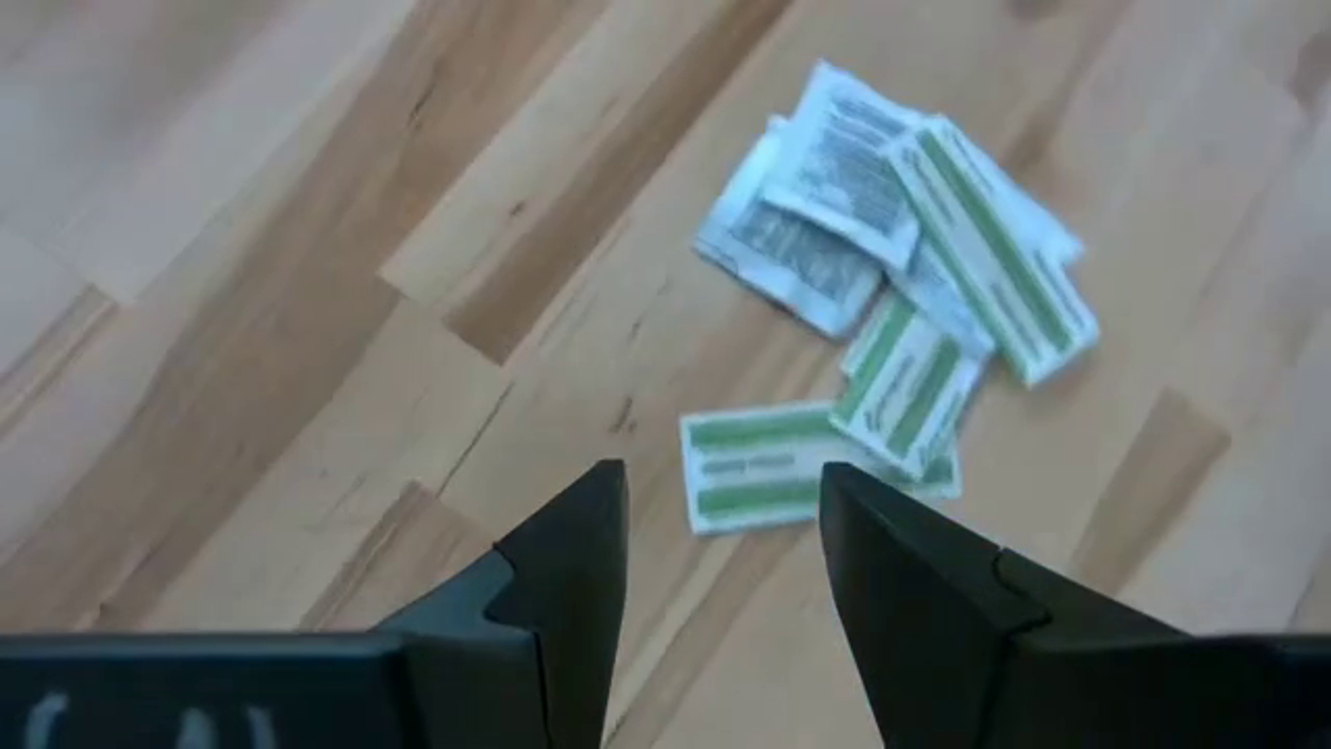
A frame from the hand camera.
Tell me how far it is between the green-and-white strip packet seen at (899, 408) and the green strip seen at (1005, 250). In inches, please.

2.5 in

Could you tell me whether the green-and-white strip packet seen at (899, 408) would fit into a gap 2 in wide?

Yep

